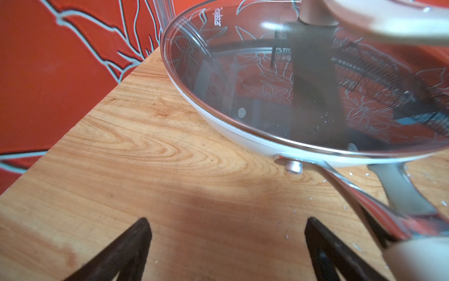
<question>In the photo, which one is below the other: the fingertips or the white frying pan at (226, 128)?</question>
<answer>the fingertips</answer>
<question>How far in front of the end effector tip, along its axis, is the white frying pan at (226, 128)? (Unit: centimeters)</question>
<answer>3.2 centimeters</answer>
